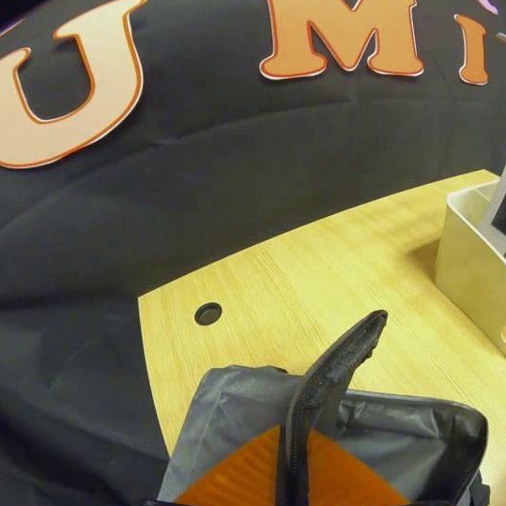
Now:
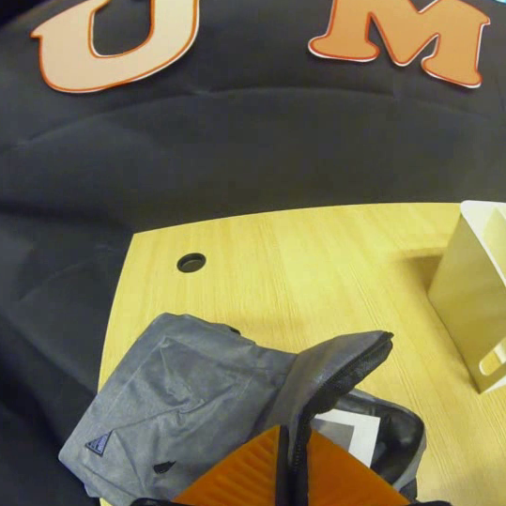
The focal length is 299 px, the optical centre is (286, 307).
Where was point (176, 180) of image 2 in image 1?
[164, 235]
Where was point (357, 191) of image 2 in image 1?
[336, 201]
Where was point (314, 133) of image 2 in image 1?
[284, 157]
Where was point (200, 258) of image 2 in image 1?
[215, 307]
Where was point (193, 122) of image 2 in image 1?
[165, 174]
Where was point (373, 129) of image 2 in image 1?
[335, 139]
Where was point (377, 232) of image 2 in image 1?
[369, 236]
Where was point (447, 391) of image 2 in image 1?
[480, 367]
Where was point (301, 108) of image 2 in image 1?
[265, 136]
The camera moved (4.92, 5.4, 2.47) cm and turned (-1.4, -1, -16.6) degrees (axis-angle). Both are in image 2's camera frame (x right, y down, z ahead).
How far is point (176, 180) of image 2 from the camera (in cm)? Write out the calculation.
In image 1: (164, 235)
Lens distortion: too large to triangulate
Depth: about 55.2 cm
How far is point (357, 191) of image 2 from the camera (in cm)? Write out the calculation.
In image 1: (336, 201)
Lens distortion: too large to triangulate
Depth: about 68.7 cm
